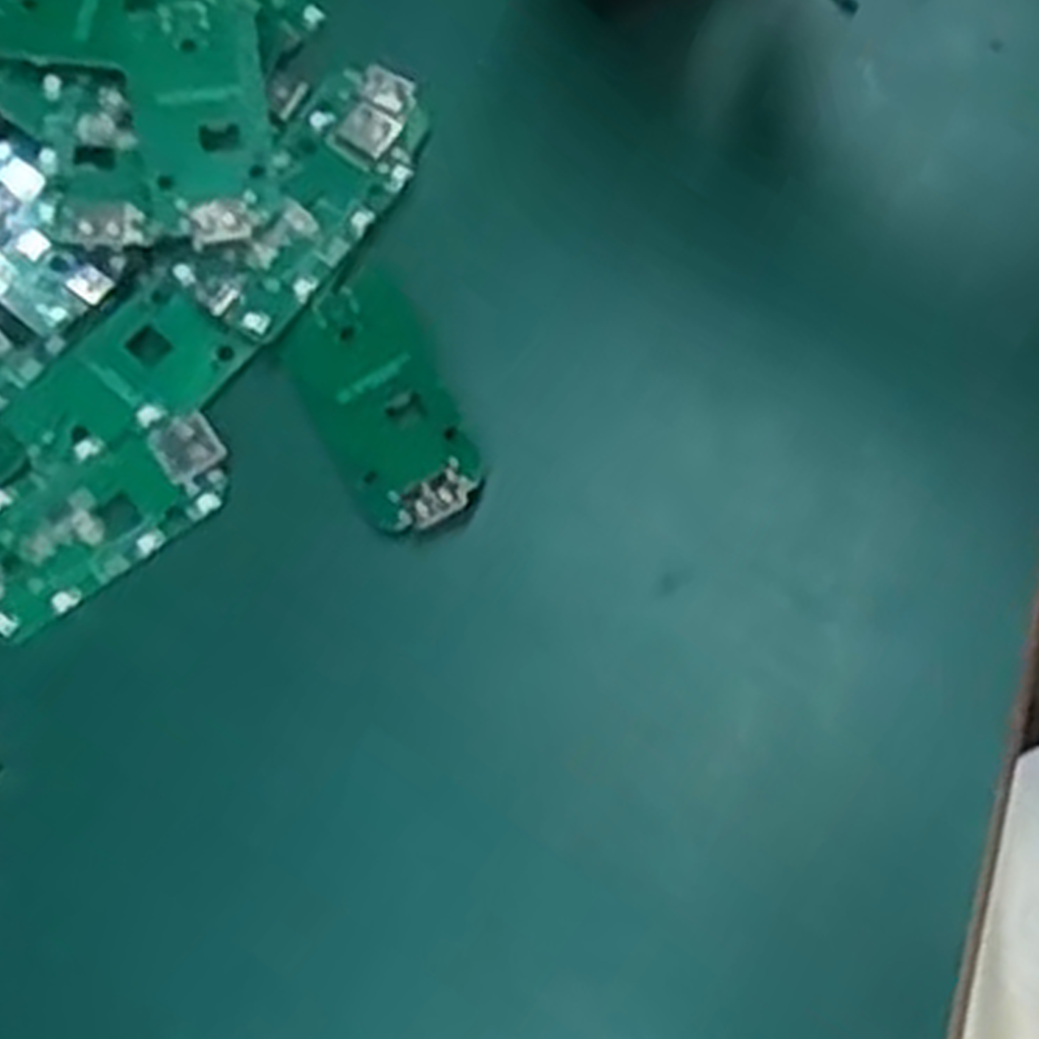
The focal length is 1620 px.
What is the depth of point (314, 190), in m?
0.380
